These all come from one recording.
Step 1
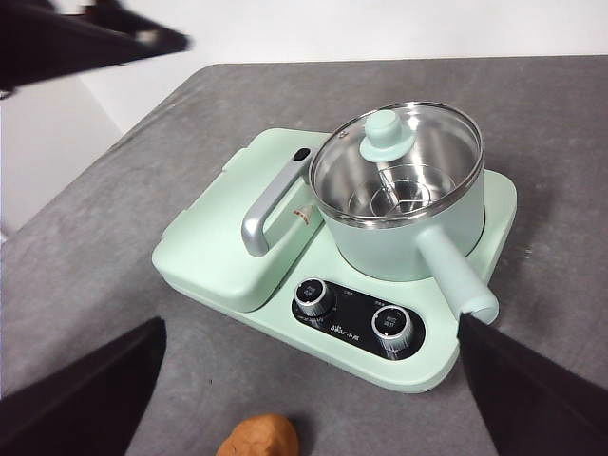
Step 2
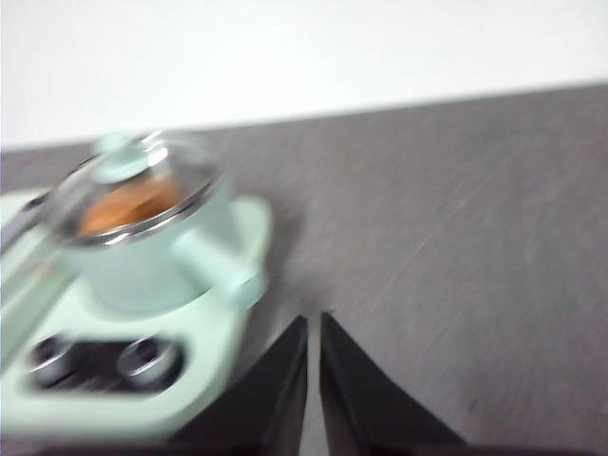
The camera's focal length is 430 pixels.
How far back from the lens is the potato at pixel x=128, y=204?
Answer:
37.2 cm.
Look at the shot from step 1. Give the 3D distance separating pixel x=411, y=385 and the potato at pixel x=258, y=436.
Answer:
13.6 cm.
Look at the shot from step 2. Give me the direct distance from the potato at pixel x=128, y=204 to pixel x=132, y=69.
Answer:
47.6 cm.
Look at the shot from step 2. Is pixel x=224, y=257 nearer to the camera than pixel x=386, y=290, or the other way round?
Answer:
Pixel x=224, y=257.
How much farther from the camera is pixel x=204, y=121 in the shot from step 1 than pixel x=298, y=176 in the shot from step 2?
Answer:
26.9 cm.
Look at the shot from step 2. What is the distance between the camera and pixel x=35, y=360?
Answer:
33.1 cm.
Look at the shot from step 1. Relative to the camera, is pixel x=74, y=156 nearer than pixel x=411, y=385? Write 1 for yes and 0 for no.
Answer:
0
